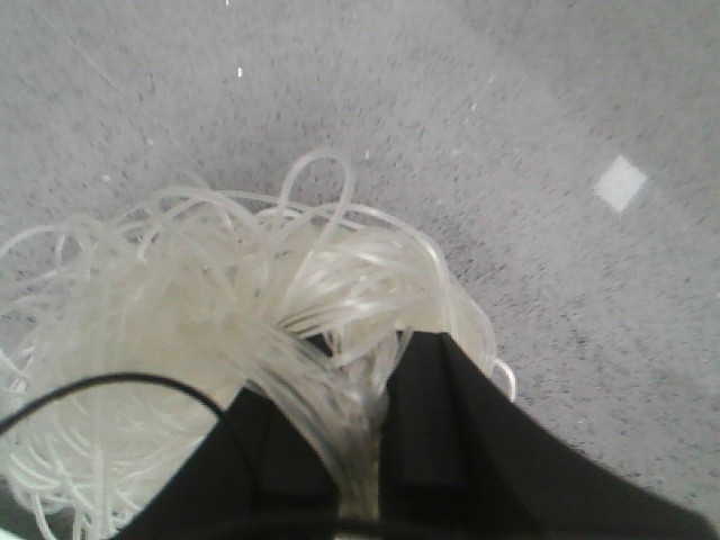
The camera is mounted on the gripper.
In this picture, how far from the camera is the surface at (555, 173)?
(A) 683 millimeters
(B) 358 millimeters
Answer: (B)
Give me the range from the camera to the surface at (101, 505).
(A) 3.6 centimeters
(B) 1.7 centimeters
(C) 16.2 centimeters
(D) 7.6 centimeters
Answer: (C)
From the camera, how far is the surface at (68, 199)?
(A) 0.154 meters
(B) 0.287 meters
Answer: (B)
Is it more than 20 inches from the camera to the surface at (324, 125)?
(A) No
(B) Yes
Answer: (A)
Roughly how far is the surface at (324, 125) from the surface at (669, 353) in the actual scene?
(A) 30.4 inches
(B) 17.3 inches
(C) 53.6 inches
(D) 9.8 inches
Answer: (D)
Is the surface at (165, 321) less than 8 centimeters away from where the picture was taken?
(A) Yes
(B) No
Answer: (B)
